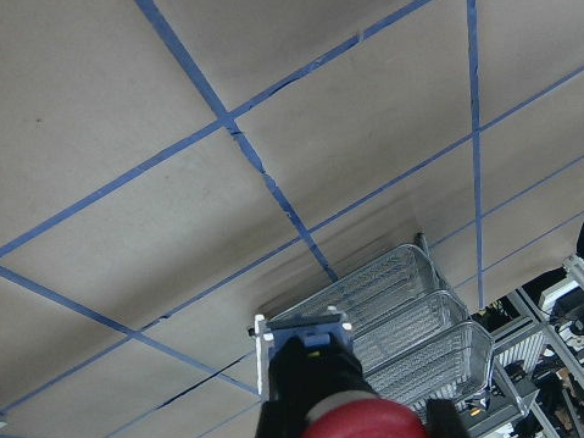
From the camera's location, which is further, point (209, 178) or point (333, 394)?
point (209, 178)

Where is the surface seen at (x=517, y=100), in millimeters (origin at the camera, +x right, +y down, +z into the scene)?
(263, -138, 650)

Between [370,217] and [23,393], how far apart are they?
0.476 metres

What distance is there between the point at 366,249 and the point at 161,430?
512 millimetres

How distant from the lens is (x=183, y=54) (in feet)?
1.355

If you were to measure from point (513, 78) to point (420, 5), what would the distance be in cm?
19.6

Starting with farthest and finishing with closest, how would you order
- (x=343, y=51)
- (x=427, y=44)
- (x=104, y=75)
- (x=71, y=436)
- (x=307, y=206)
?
(x=71, y=436), (x=307, y=206), (x=427, y=44), (x=343, y=51), (x=104, y=75)

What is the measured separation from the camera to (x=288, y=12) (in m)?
0.423

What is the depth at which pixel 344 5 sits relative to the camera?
0.440m

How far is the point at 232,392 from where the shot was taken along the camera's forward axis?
3.270ft

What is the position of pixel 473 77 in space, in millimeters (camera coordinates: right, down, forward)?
(189, -147, 581)

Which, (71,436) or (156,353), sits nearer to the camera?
(156,353)

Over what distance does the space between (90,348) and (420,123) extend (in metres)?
0.461

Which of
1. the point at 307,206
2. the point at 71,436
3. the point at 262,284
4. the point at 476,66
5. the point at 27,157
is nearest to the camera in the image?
the point at 27,157

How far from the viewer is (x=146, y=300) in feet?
2.124

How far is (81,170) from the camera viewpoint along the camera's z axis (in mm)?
457

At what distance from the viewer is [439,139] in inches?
25.42

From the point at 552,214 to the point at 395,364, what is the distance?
0.479 meters

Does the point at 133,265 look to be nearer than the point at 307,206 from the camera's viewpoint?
Yes

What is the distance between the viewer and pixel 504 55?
1.881ft

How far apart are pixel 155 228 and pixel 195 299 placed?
165 mm

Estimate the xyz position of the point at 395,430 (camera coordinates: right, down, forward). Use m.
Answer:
(0.025, 0.051, 0.135)

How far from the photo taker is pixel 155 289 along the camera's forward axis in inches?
25.07
